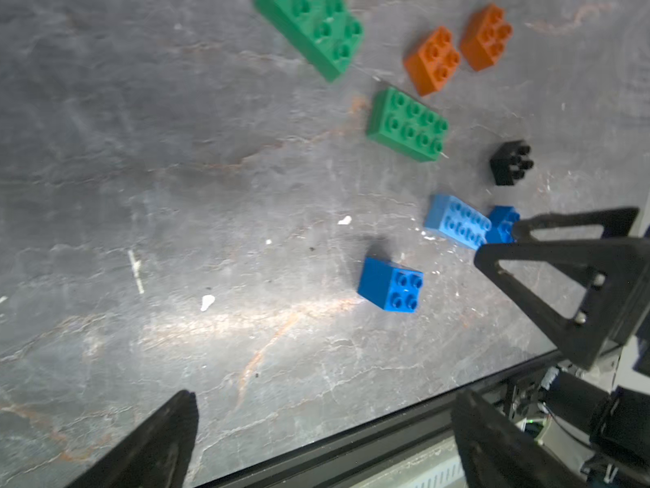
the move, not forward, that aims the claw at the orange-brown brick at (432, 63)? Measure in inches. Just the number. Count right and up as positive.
[3.3, 4.4]
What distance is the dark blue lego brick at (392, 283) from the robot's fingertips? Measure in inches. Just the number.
4.8
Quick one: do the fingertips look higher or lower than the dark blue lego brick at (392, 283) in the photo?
lower
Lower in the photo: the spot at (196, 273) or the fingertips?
the fingertips
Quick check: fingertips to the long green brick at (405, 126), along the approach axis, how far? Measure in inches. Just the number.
6.3
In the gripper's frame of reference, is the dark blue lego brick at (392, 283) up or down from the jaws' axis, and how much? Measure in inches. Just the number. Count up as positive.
-1.0
